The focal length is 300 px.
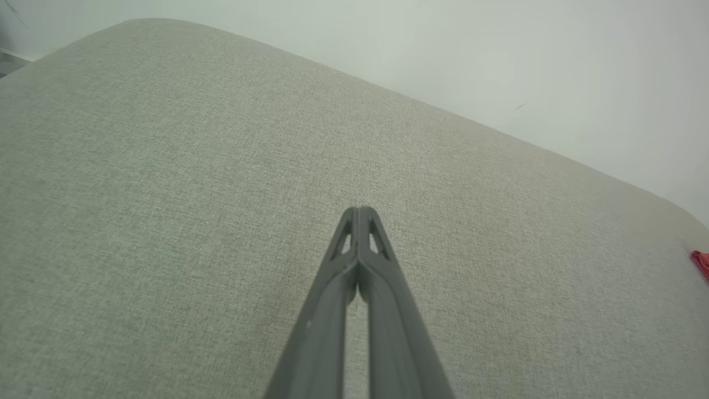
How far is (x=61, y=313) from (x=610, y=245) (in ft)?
1.46

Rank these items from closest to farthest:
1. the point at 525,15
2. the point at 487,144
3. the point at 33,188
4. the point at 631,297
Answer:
the point at 33,188, the point at 631,297, the point at 487,144, the point at 525,15

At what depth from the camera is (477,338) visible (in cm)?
19.2

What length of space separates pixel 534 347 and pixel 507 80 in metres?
0.50

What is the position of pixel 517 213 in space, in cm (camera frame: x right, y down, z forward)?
(15.7, 1.3, 28.3)

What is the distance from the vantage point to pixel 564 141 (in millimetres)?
621

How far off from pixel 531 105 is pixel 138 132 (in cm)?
64.6

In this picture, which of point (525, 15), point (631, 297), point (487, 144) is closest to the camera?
point (631, 297)

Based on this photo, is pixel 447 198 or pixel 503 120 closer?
pixel 447 198

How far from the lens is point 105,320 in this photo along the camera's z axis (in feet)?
0.46

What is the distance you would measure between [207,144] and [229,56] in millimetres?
160

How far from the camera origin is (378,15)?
481mm

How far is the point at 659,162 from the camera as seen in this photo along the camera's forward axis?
0.63m

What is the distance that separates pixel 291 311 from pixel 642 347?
0.28 metres

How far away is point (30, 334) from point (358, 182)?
0.20 m

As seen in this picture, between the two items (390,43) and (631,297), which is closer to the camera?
(631,297)

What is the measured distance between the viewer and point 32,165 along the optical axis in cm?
17.3

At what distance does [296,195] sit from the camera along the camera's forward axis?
0.21m

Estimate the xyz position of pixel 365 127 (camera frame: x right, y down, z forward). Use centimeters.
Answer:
(1.1, -7.4, 29.8)

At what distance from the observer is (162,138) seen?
0.699 ft

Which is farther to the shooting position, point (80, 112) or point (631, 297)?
point (631, 297)

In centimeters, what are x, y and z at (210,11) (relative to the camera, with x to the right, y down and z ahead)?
(-25.8, -33.6, 49.5)

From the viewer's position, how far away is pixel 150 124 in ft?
0.72
